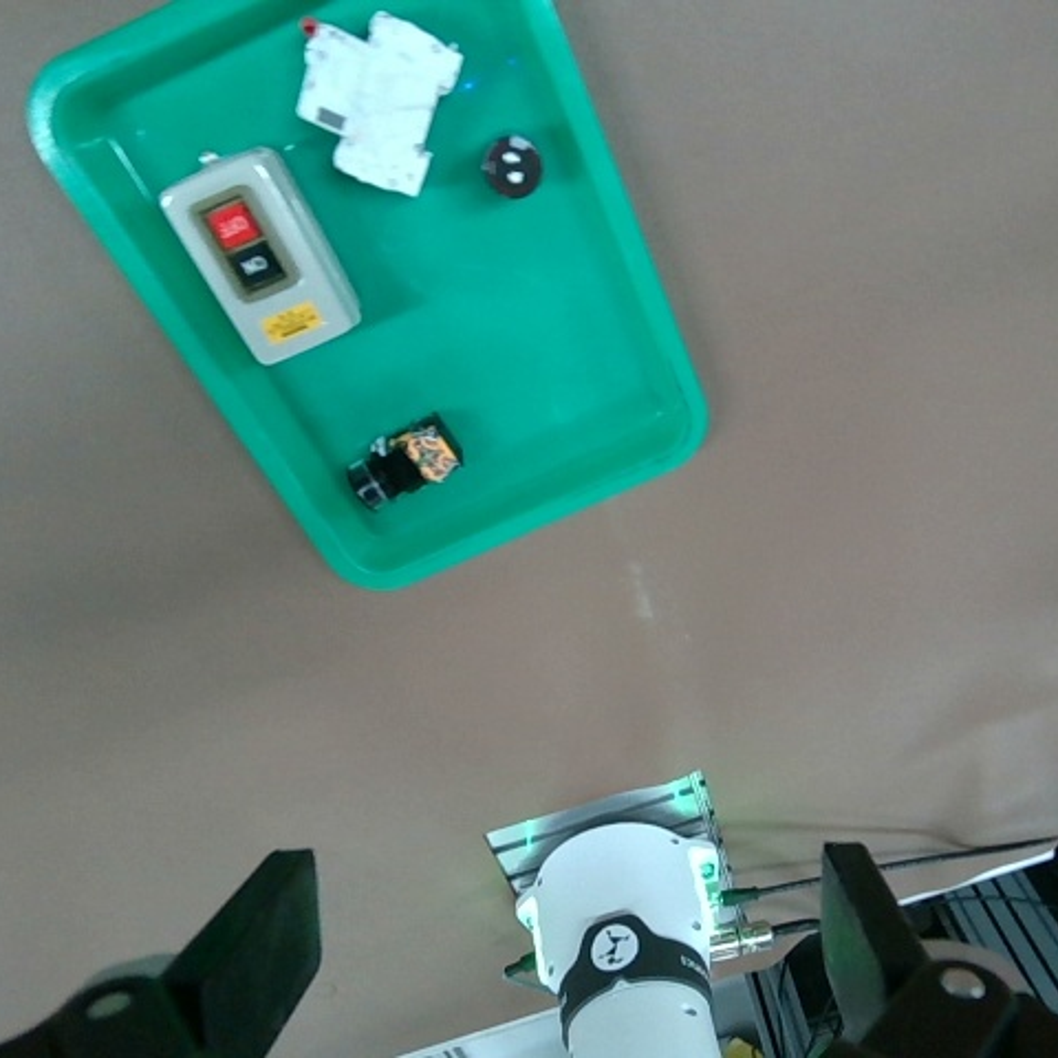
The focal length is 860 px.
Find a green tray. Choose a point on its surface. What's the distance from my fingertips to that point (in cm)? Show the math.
Where the fingertips would meet: pixel (575, 861), depth ≈ 16.4 cm
Green tray: pixel (644, 441), depth ≈ 55.9 cm
Forward = object depth - fingertip depth = 55.9 - 16.4 = 39.5 cm
Right of the fingertips ≈ 2.1 cm
Down from the fingertips ≈ -12.5 cm
Distance = sqrt(forward^2 + right^2 + down^2) = sqrt(39.5^2 + 2.1^2 + (-12.5)^2) = 41.5 cm
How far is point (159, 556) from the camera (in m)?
0.560
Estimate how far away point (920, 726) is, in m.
0.744
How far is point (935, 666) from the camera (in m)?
0.713
